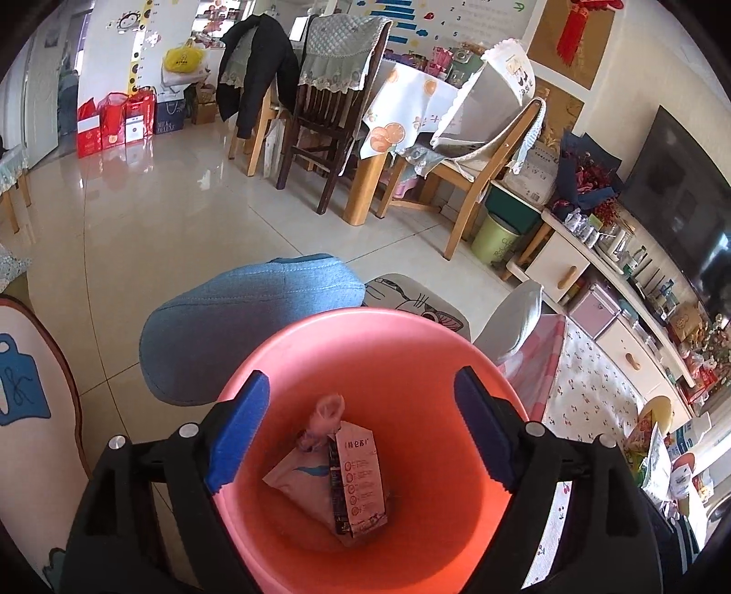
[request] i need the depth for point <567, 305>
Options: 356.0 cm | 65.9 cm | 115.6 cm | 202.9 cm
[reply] 115.6 cm
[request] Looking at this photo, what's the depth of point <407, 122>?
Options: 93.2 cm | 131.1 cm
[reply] 93.2 cm
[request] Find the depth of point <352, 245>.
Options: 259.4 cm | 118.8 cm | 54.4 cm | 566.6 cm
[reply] 118.8 cm
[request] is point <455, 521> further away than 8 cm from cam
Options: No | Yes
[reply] Yes
